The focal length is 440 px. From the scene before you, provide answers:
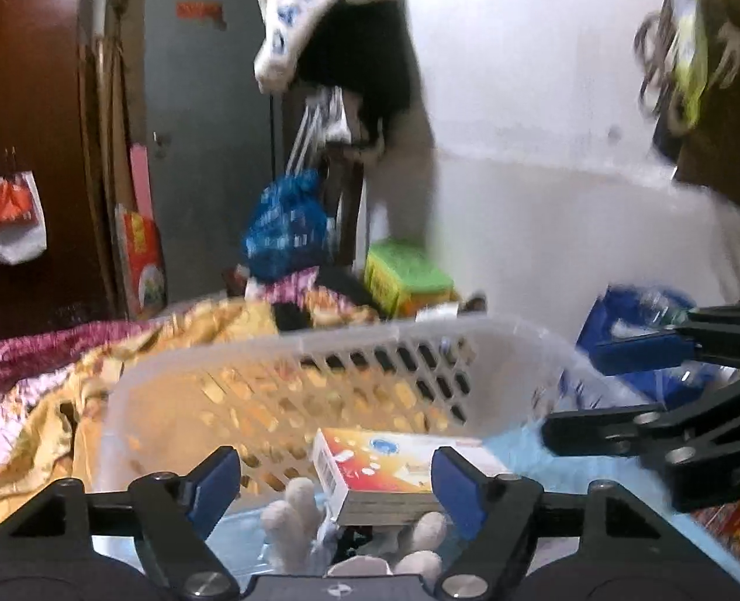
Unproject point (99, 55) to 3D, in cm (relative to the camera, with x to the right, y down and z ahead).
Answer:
(-144.0, -143.6, 179.8)

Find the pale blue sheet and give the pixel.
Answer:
(528,456)

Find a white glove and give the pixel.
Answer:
(300, 517)

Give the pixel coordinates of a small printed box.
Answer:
(382,476)

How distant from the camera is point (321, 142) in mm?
1482

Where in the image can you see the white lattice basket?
(335,386)

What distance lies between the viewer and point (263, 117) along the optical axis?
7.798ft

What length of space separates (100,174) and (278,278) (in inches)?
53.78

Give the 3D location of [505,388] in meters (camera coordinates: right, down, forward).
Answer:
(0.102, 0.063, 0.309)

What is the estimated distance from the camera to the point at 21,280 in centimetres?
167.5

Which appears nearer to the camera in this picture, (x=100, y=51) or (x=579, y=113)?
(x=579, y=113)

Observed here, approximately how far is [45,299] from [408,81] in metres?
1.95

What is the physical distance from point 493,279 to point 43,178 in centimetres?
201.0

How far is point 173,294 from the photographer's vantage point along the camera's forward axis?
2386mm

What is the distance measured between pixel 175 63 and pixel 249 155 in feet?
2.39

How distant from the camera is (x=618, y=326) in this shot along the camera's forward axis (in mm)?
650

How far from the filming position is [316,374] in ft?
0.87

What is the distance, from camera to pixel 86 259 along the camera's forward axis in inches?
72.43

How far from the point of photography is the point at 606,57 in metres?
0.65

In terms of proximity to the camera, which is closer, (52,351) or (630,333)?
(630,333)

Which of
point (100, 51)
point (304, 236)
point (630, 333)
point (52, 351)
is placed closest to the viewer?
point (630, 333)
